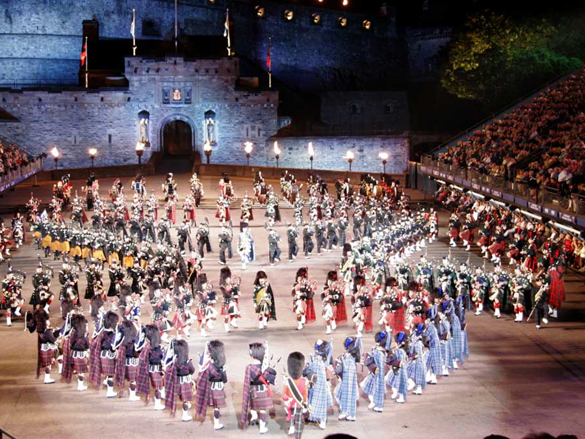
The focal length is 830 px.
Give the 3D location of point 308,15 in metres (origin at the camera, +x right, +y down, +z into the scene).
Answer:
(1.23, -15.79, 64.08)

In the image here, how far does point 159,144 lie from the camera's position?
55336 mm

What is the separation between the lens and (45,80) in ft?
190

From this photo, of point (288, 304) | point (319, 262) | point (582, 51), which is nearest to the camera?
point (288, 304)

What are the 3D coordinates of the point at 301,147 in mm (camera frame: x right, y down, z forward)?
(554, -4564, 52385)

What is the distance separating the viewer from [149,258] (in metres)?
24.7

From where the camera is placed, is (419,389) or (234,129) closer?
(419,389)

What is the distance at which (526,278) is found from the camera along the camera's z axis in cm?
2157

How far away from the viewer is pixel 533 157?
32.6 metres

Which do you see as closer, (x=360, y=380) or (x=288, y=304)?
(x=360, y=380)

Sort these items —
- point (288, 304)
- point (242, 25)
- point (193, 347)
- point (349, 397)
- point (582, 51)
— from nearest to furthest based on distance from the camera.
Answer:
point (349, 397), point (193, 347), point (288, 304), point (582, 51), point (242, 25)

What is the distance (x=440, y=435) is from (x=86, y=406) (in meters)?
6.47

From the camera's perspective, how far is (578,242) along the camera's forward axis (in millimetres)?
26563

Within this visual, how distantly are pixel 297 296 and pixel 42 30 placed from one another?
43.8 m

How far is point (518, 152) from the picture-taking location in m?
33.5

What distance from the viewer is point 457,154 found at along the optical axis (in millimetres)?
39251

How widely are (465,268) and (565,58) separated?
29.3m

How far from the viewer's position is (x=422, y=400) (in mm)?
15710

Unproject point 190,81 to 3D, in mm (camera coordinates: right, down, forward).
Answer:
(-6835, -9200, 55204)

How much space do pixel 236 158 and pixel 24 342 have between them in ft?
121

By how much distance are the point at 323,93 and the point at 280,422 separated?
149 ft

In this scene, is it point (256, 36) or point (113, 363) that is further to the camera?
point (256, 36)

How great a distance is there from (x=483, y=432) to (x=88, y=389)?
7.56 m
